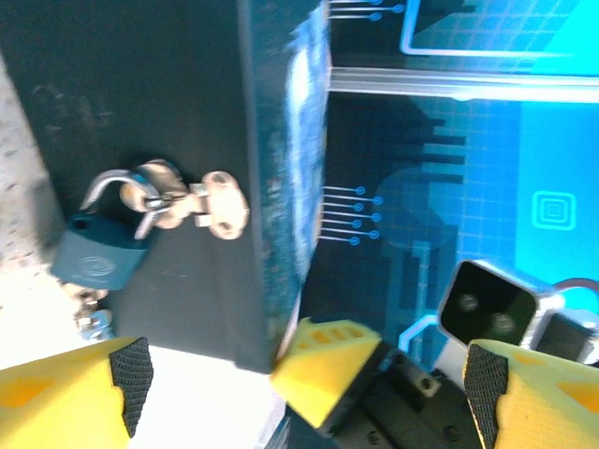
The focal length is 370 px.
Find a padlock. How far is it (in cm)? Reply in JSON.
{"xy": [100, 252], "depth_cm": 11.7}
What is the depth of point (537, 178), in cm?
73.7
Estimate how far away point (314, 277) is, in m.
0.765
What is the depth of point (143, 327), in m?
0.146
